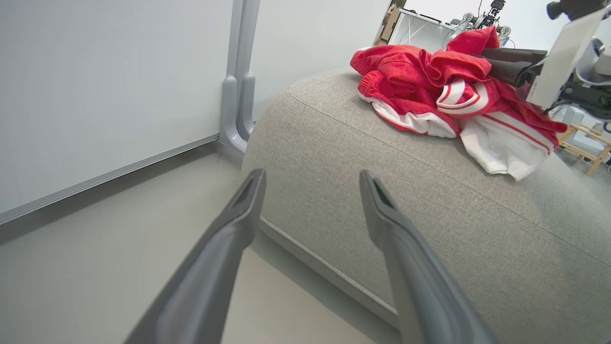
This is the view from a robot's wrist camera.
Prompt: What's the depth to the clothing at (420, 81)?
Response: About 11 inches.

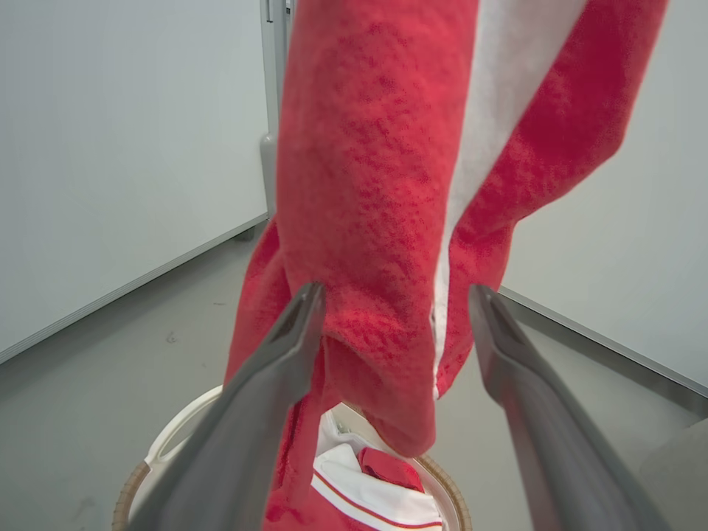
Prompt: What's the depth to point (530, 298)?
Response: About 26 inches.

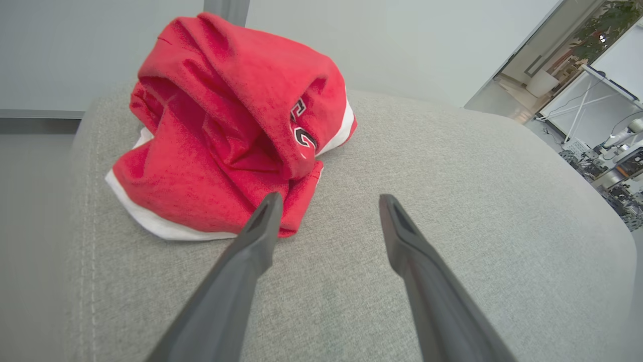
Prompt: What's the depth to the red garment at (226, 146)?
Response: About 6 inches.

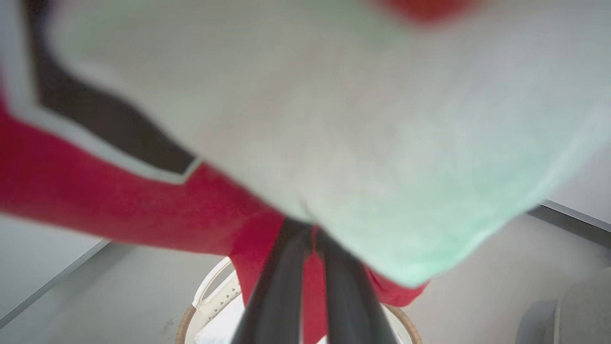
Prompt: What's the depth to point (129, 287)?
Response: About 20 inches.

